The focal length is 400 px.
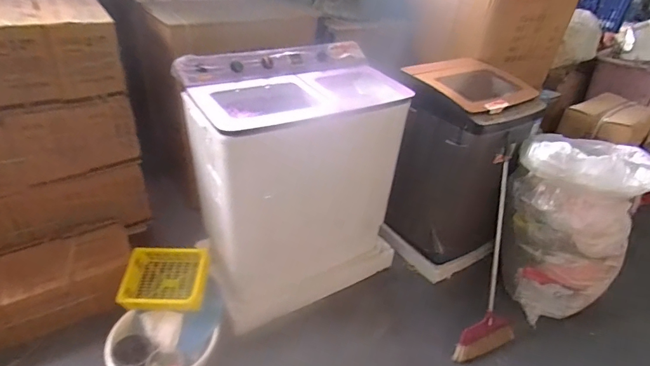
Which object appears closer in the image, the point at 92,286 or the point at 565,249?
the point at 92,286

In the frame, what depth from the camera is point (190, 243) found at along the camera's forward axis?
223.8 centimetres

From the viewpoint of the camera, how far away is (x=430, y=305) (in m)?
2.032

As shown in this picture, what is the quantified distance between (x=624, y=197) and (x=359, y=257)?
1.171 meters

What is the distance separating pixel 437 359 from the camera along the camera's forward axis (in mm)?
1705

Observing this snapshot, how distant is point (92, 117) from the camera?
1650 mm

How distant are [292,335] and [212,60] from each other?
130.8 centimetres

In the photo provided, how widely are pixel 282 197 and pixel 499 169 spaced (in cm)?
100.2

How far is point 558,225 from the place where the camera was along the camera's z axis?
1741 millimetres

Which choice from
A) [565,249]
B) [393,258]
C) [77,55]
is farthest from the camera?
[393,258]

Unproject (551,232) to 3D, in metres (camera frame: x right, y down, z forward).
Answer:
(0.993, 0.216, 1.734)

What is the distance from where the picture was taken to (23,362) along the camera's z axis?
4.877ft

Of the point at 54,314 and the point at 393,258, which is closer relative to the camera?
the point at 54,314

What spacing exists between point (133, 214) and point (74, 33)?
850 millimetres

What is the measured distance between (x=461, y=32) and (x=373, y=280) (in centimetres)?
151.6

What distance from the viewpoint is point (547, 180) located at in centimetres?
168.3

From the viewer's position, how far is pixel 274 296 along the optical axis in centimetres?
184.1

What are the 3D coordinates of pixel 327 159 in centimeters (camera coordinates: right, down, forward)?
(0.9, -9.7, 164.8)

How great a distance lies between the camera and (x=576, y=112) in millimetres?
2115

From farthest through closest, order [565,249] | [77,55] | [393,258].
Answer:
[393,258] → [565,249] → [77,55]

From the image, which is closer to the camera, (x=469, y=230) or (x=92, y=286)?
(x=92, y=286)

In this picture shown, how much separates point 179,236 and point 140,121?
0.693 metres

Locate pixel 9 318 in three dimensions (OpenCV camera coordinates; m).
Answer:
(-1.178, 0.504, 1.476)
